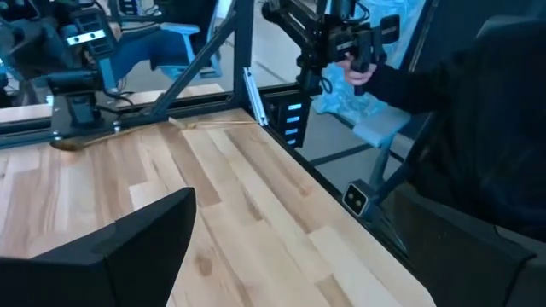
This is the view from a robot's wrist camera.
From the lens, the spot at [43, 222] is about 416 mm away.
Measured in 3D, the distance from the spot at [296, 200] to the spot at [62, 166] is 450 mm.
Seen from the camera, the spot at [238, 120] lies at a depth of 745 mm.
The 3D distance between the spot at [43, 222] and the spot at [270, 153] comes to 419 mm.
